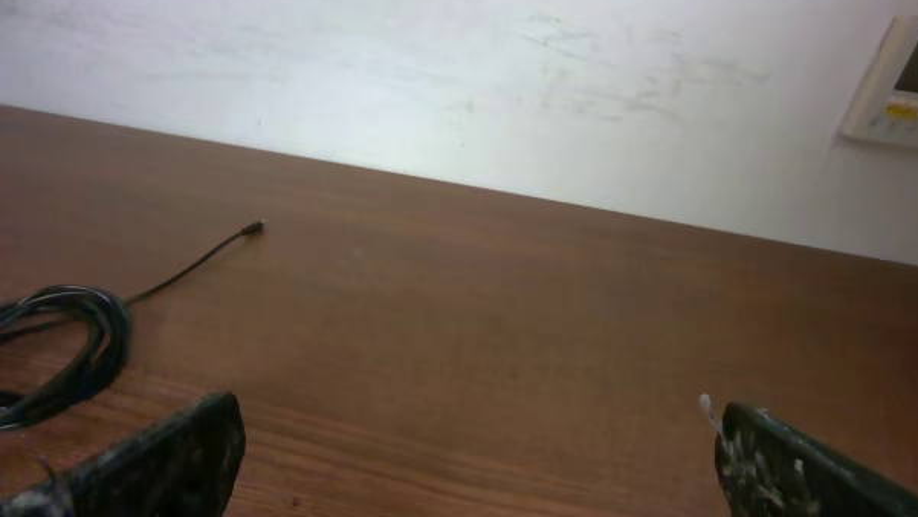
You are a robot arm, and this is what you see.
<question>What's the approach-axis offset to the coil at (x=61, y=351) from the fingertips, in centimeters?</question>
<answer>about 18.1 cm</answer>
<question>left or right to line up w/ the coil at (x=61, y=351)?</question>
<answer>left</answer>
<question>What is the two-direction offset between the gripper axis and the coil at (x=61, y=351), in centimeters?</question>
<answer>left 27.0 cm / down 12.3 cm</answer>
